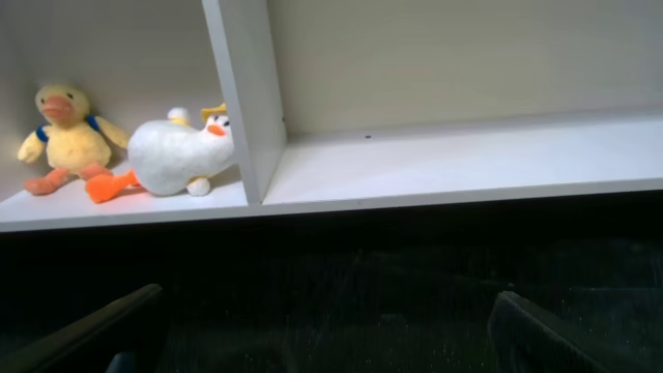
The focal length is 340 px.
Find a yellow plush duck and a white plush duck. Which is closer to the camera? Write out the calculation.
Yellow plush duck: pixel (69, 138), depth ≈ 40.1 cm
White plush duck: pixel (180, 154), depth ≈ 32.9 cm
Comparison: 32.9 < 40.1
Answer: white plush duck
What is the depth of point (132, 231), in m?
0.466
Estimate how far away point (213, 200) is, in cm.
34.2
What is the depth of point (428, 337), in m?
0.281
